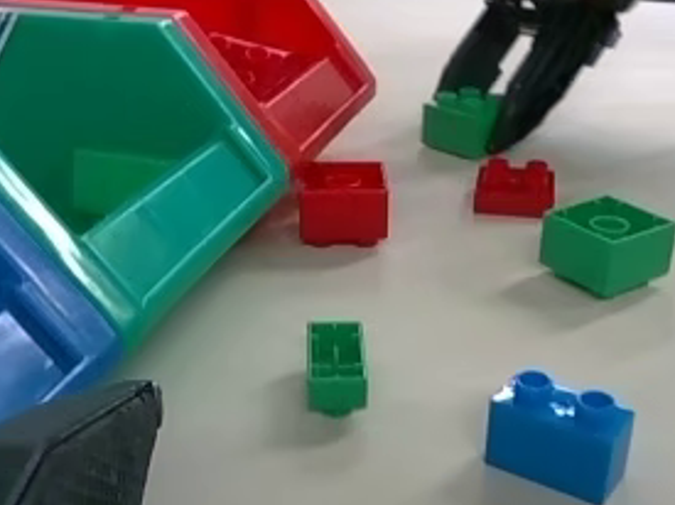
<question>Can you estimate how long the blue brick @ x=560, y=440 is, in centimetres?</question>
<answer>Roughly 3.5 cm at its longest.</answer>
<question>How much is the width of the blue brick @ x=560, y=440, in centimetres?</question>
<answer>I'd estimate 2.4 cm.</answer>
